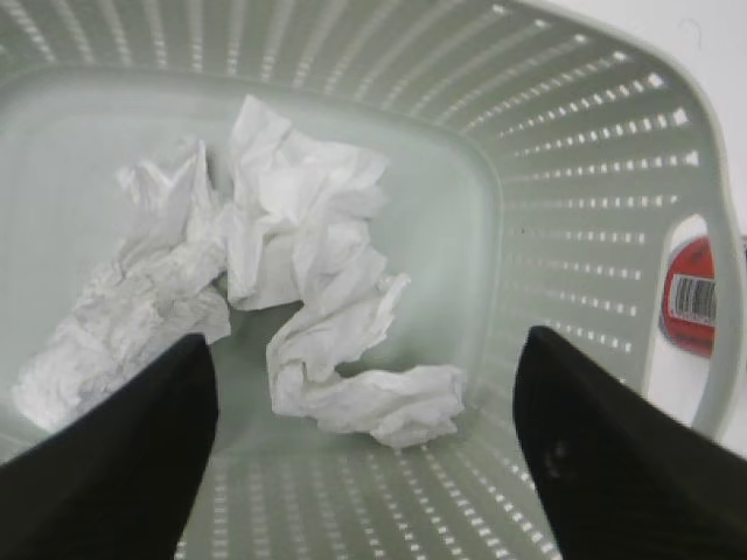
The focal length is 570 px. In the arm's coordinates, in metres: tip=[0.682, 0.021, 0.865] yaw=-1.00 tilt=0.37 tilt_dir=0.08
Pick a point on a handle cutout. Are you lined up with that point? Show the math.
Handle cutout: at (693, 296)
Spot straight below the gripper: (325, 310)
Error right in the image ≈ 0.147 m
Error up in the image ≈ -0.002 m
Image right, in the arm's axes = (cos(yaw), sin(yaw)) = (cos(-1.00), sin(-1.00)) = (0.540, -0.841)
Image up, in the arm's axes = (-sin(yaw), cos(yaw)) = (0.841, 0.540)
Move = error right × image right + error up × image up = 0.147 × (0.540, -0.841) + (-0.002) × (0.841, 0.540) = (0.078, -0.125) m
New position = tip + move = (0.682, 0.021) + (0.078, -0.125) = (0.760, -0.104) m
Distance to move = √(0.078² + (-0.125)²) = 0.147 m
Lined up (within 0.02 m)? 0.147 ≥ 0.02, so no
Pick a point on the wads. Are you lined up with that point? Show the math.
Wads: at (314, 280)
Spot straight below the gripper: (325, 310)
Error right in the image ≈ -0.004 m
Error up in the image ≈ 0.011 m
Image right, in the arm's axes = (cos(yaw), sin(yaw)) = (cos(-1.00), sin(-1.00)) = (0.540, -0.841)
Image up, in the arm's axes = (-sin(yaw), cos(yaw)) = (0.841, 0.540)
Move = error right × image right + error up × image up = -0.004 × (0.540, -0.841) + 0.011 × (0.841, 0.540) = (0.007, 0.009) m
New position = tip + move = (0.682, 0.021) + (0.007, 0.009) = (0.689, 0.030) m
Distance to move = √(0.007² + 0.009²) = 0.011 m
Lined up (within 0.02 m)? 0.011 < 0.02, so yes
